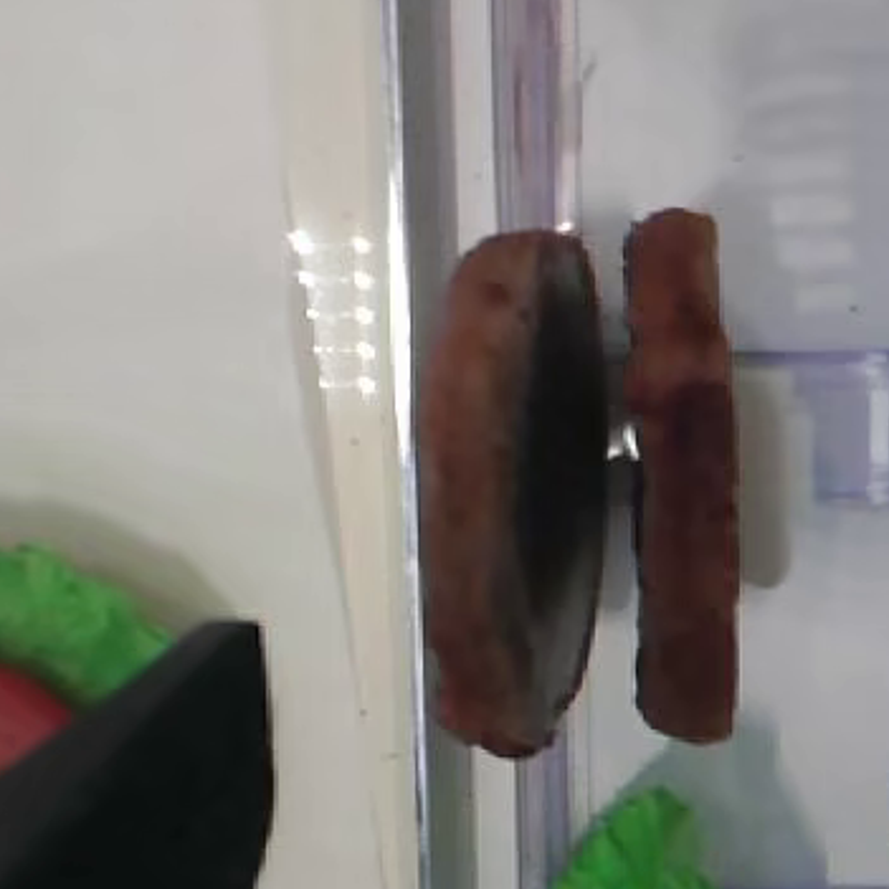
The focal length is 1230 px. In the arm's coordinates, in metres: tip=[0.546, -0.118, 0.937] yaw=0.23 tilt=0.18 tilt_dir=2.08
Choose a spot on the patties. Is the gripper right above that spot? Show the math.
Patties: at (530, 490)
Going straight down, the gripper lands at: (611, 450)
Error right in the picture ≈ -0.012 m
Error up in the picture ≈ 0.004 m
Picture right, in the arm's axes = (cos(yaw), sin(yaw)) = (cos(0.23), sin(0.23)) = (0.974, 0.228)
Picture up, in the arm's axes = (-sin(yaw), cos(yaw)) = (-0.228, 0.974)
Move = error right × picture right + error up × picture up = -0.012 × (0.974, 0.228) + 0.004 × (-0.228, 0.974) = (-0.013, 0.001) m
Goal = tip + move = (0.546, -0.118) + (-0.013, 0.001) = (0.533, -0.117) m
Length of the move = √((-0.013)² + 0.001²) = 0.013 m
Lined up (within 0.02 m)? 0.013 < 0.02, so yes
